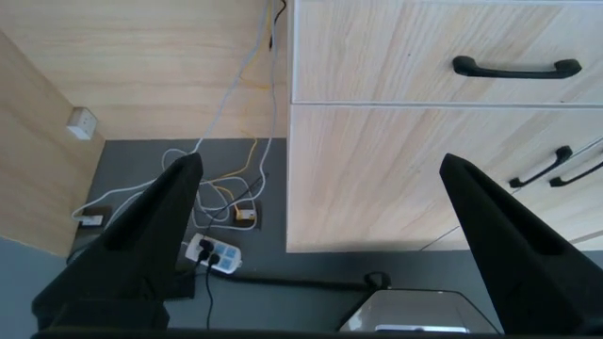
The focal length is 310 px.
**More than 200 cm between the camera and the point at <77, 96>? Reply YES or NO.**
NO.

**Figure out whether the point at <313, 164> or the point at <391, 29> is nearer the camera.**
The point at <391, 29>.

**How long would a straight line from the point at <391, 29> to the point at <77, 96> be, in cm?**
About 103.1 cm.

